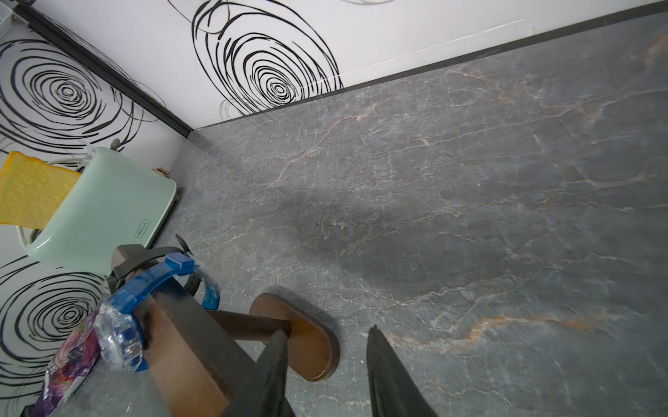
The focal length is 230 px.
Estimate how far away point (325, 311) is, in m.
0.258
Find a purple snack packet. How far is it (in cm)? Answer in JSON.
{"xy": [70, 365], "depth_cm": 43.7}
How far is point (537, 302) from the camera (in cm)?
17.5
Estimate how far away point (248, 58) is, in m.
0.456
